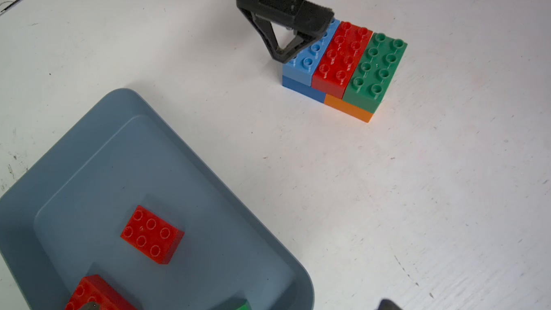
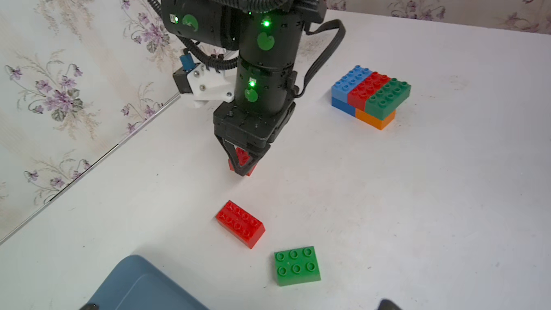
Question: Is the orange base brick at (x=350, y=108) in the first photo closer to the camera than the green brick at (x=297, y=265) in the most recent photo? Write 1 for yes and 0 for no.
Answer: 1

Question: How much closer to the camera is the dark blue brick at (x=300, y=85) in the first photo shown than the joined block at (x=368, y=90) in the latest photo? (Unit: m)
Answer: 0.140 m

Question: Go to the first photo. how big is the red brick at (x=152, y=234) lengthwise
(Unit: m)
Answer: 0.052 m

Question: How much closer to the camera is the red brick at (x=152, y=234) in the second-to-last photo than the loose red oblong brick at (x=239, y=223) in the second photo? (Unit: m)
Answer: 0.112 m

